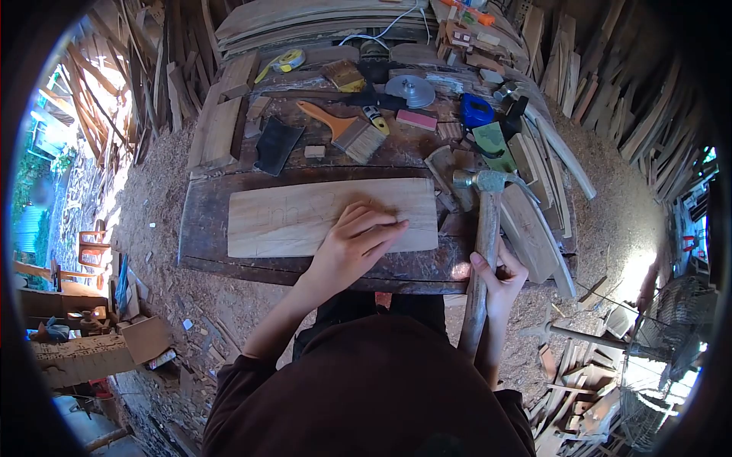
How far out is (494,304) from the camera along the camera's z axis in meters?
0.275

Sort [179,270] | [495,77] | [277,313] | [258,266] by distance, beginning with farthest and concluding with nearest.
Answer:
[179,270] > [495,77] > [258,266] > [277,313]

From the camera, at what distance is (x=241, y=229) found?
309 mm

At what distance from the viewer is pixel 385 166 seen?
1.202ft

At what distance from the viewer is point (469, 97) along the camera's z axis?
34.8 centimetres

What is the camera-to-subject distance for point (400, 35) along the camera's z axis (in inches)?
21.98

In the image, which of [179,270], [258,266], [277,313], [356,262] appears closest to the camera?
[356,262]

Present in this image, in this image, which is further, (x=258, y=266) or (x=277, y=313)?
(x=258, y=266)

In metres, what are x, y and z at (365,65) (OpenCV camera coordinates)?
(-0.010, -0.365, 0.416)

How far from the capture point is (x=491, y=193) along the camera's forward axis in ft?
0.898

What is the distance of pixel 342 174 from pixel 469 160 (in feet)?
0.694

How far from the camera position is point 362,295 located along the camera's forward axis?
560 millimetres

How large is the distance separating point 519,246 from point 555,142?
27.2 centimetres

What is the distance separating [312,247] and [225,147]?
248 millimetres

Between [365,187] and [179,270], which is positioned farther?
[179,270]

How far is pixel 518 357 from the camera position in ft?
3.640

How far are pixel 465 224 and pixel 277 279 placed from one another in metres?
0.307

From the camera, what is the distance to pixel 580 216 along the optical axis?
1.232m

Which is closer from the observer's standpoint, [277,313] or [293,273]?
[277,313]

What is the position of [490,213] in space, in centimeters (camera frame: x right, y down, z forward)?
(15.9, -2.4, 27.8)

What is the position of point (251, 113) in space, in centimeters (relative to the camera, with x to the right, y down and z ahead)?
(-23.6, -23.8, 37.9)

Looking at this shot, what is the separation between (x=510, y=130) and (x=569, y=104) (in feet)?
6.529

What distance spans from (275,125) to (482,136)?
0.377 m
